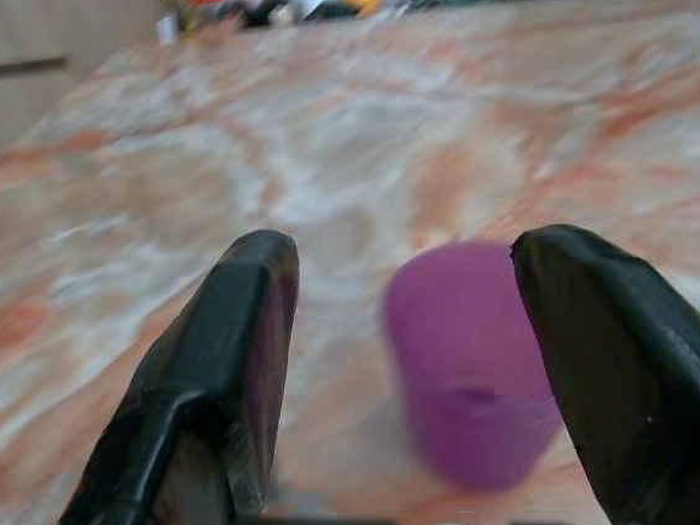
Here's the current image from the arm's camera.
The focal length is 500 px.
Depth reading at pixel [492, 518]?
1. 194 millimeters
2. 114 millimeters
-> 1
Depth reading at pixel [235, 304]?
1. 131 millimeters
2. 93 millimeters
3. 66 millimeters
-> 3
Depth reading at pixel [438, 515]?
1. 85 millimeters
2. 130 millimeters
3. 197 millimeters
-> 3
